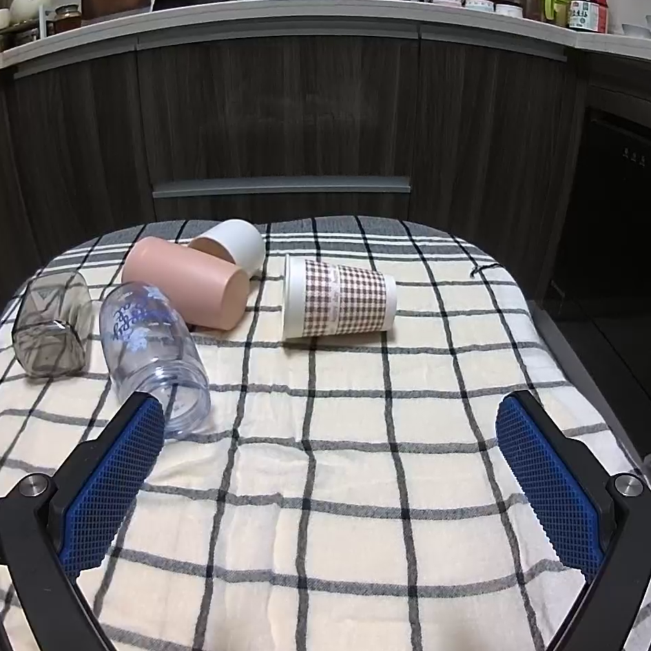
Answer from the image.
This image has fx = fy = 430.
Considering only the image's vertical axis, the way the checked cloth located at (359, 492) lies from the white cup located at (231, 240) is down.
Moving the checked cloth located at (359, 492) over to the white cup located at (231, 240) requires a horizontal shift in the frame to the left.
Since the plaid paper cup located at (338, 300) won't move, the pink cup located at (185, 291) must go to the right in the image to meet it.
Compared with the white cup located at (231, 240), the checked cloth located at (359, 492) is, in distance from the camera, closer.
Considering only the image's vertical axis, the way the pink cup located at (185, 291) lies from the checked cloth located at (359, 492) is up.
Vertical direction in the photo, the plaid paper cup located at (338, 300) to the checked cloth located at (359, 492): down.
